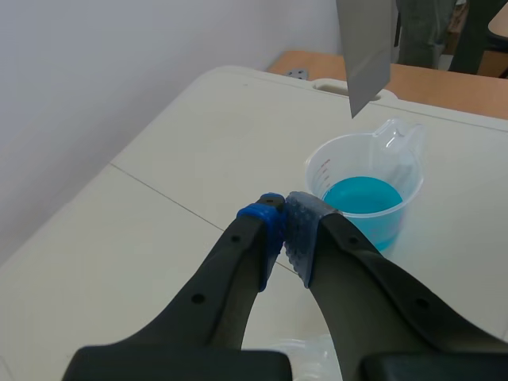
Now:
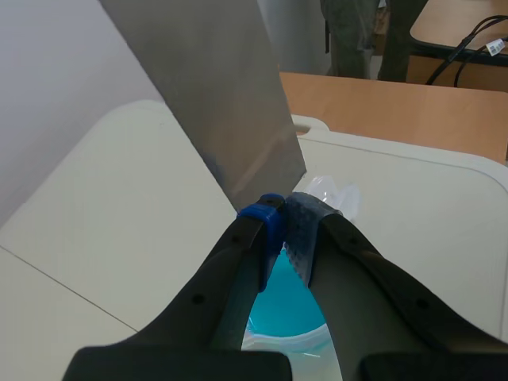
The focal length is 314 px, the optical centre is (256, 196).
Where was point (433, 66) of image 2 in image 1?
[506, 62]
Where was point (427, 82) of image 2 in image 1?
[499, 76]
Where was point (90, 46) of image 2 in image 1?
[189, 18]
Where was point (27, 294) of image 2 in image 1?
[137, 202]
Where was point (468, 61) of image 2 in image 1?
out of view
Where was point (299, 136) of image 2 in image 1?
[371, 101]
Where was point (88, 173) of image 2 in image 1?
[185, 119]
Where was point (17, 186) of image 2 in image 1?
[119, 130]
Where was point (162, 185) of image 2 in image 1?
[247, 132]
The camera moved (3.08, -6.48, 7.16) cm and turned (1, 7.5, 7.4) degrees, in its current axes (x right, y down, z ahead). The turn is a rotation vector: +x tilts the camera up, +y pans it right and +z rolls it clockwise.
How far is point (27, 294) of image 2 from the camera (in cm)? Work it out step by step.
In image 1: (137, 202)
Lens distortion: small
Without the rotation = (137, 202) rotated by (-1, -7.5, -7.4) degrees = (90, 227)
Shift in y = 227 - 294 = -67 px
Pixels from centre = 227 - 196 = 31 px
Depth = (focal length * move down - pixels from centre * move ahead) / shift = (314 * (-6.48) - 31 * 7.16) / (-67) = (-2034.72 - 221.96) / (-67) = -2256.68 / (-67) = 33.7 cm
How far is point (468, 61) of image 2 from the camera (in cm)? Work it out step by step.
In image 1: out of view, so can't triangulate
Depth by eye ~ 68.6 cm
